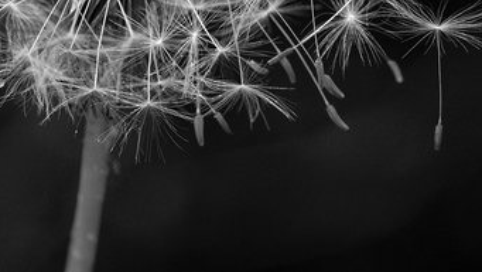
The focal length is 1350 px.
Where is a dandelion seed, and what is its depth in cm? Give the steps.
Location: (447, 33)
Endpoints: (436, 149), (445, 2)
Apparent size = sqrt((445 - 436)^2 + (149 - 2)^2) = 147 px
True size: about 1.5 cm
Distance = focal length * true size / apparent size = 1350 * 1.5 / 147 = 13.8 cm
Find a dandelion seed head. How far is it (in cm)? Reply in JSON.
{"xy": [180, 24], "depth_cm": 13.6}
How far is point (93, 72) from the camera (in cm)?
13.4
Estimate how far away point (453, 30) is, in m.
0.137
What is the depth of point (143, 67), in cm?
13.5
